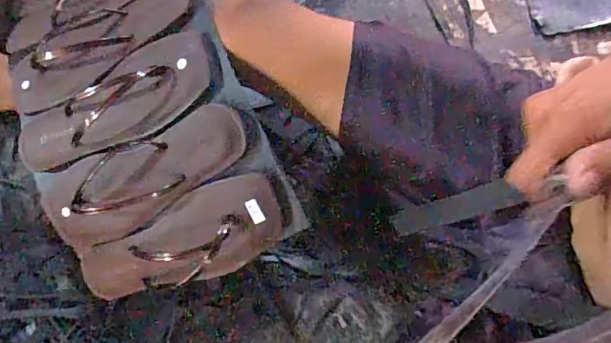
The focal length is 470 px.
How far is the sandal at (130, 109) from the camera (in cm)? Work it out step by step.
Opposite edges: (22, 160), (214, 50)
Physical span ≈ 25.0 cm
Apparent span = √((214 - 22)² + (160 - 50)²) = 221 px
Depth = focal length · physical span / apparent span = 470 · 25.0 / 221 = 53.2 cm
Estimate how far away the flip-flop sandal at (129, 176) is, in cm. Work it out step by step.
Opposite edges: (46, 216), (245, 132)
Physical span ≈ 23.7 cm
Apparent span = √((245 - 46)² + (216 - 132)²) = 216 px
Depth = focal length · physical span / apparent span = 470 · 23.7 / 216 = 51.6 cm
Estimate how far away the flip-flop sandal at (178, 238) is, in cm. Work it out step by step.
Opposite edges: (90, 291), (277, 197)
Physical span ≈ 22.7 cm
Apparent span = √((277 - 90)² + (291 - 197)²) = 209 px
Depth = focal length · physical span / apparent span = 470 · 22.7 / 209 = 51.0 cm
